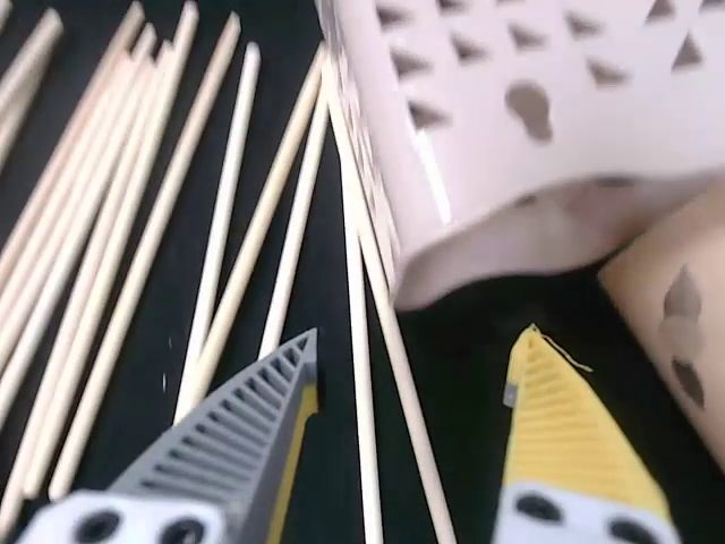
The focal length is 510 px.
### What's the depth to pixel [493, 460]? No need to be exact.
18 cm

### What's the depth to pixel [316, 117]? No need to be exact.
22 cm

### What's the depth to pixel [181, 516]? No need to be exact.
7 cm

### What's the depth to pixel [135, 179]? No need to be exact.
21 cm

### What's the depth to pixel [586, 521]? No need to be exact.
7 cm

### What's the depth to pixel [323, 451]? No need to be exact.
18 cm

